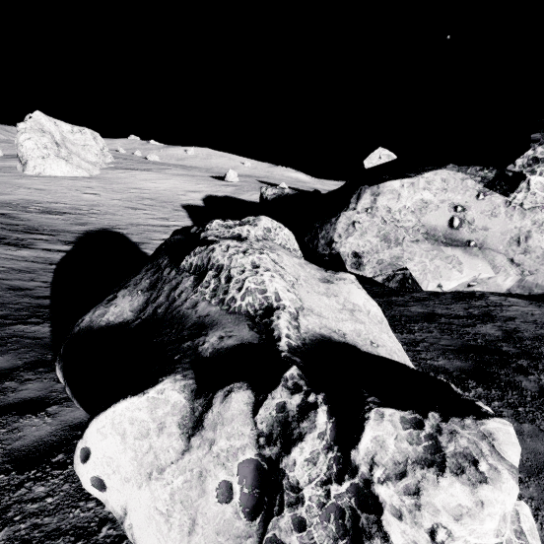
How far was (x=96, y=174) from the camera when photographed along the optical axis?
40411mm

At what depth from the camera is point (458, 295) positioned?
14.7 meters

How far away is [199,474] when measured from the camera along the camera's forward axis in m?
2.26

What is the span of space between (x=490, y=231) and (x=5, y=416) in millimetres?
15163

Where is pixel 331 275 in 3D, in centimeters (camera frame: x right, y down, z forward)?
(103, 6, 557)

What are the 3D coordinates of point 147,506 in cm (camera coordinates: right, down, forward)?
(-93, 173, 230)

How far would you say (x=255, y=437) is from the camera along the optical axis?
85.9 inches

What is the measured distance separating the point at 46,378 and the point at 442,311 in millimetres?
12106

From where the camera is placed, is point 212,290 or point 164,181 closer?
point 212,290

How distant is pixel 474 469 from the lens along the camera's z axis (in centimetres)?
174

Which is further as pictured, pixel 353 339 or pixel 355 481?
pixel 353 339

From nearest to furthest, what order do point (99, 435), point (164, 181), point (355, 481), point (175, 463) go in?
point (355, 481) → point (175, 463) → point (99, 435) → point (164, 181)

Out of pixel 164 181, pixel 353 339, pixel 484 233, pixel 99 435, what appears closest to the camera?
pixel 99 435

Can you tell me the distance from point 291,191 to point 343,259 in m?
7.98

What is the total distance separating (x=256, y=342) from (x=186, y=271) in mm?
1850

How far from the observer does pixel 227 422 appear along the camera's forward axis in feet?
7.52

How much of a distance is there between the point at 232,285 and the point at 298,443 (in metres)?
2.12

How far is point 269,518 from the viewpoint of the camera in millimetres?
2056

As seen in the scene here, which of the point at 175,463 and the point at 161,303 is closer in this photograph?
the point at 175,463

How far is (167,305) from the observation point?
413 centimetres

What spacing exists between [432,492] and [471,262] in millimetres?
13086

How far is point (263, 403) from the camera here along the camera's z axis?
2.24 m

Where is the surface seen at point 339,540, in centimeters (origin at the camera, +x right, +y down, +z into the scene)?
(39, 156, 184)
